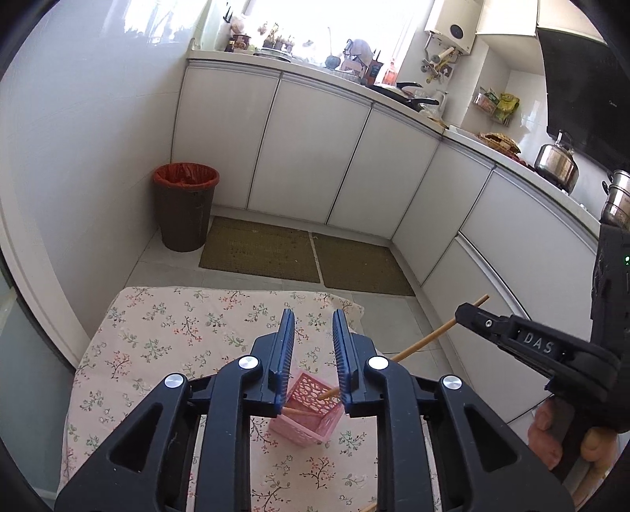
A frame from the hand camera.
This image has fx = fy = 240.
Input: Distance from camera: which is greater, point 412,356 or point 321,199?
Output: point 321,199
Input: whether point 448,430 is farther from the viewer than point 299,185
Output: no
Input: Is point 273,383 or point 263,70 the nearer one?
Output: point 273,383
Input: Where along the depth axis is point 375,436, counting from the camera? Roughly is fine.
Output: 0.32 meters
